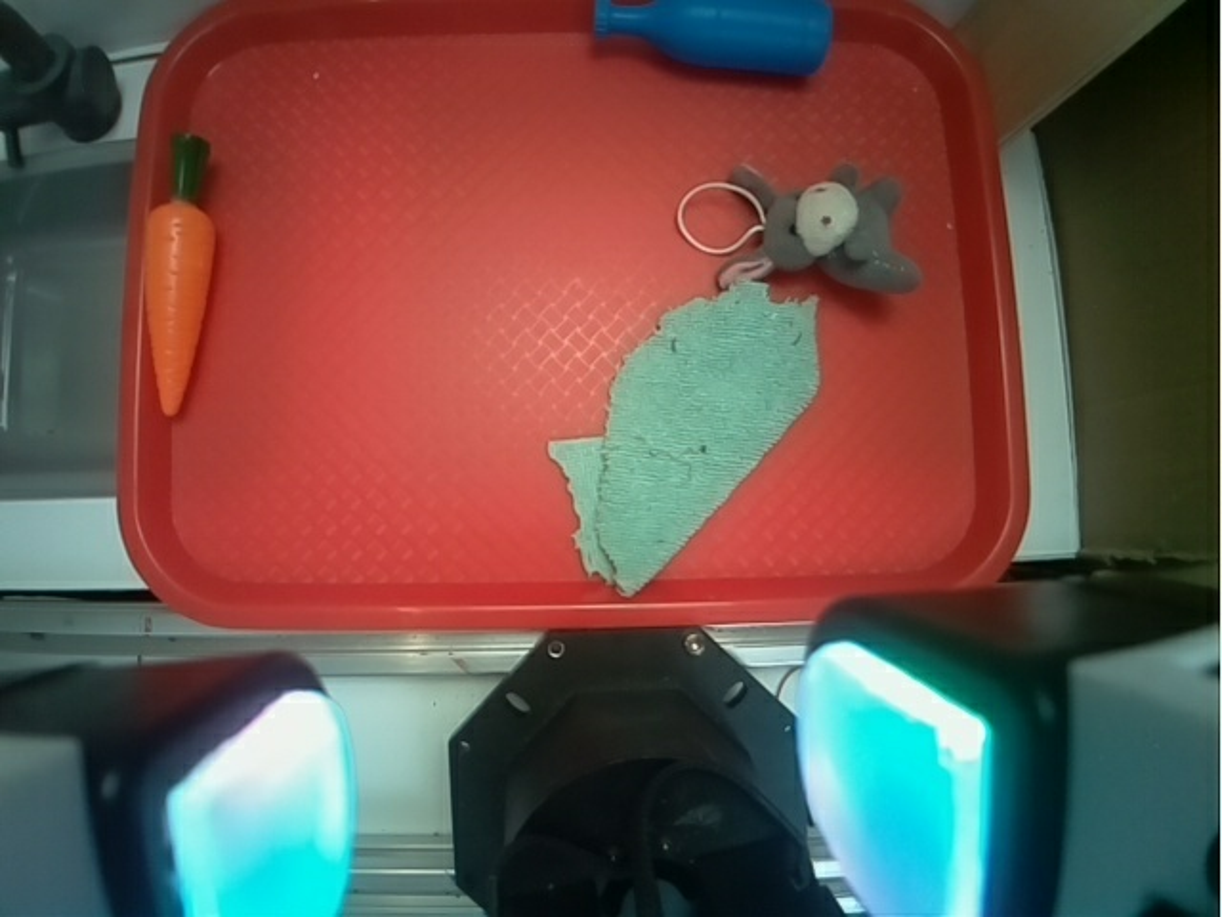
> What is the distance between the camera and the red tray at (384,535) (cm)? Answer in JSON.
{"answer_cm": 29.1}
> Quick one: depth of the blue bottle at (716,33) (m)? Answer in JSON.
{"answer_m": 0.282}
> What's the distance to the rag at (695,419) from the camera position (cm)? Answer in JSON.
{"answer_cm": 29.1}
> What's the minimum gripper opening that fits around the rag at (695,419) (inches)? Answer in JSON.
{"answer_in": 3.0}
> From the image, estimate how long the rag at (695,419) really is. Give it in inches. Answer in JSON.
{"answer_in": 5.8}
